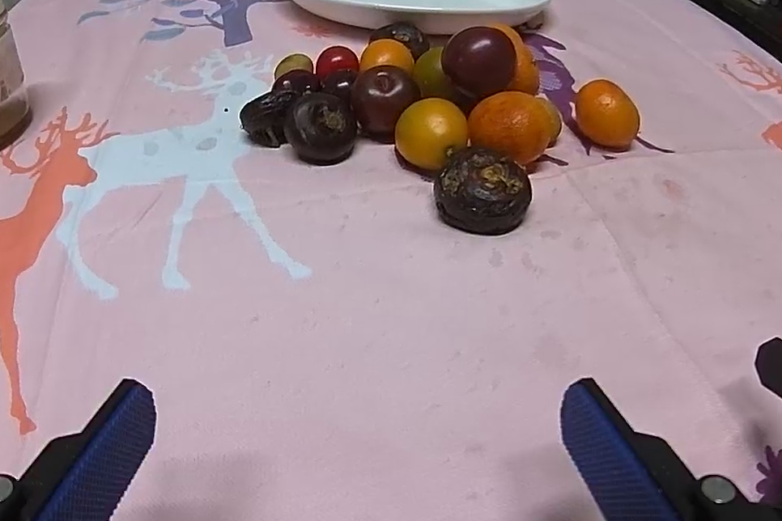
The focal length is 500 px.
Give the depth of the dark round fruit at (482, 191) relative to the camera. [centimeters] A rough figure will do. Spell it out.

twenty-one centimetres

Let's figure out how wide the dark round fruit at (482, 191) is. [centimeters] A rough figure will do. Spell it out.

four centimetres

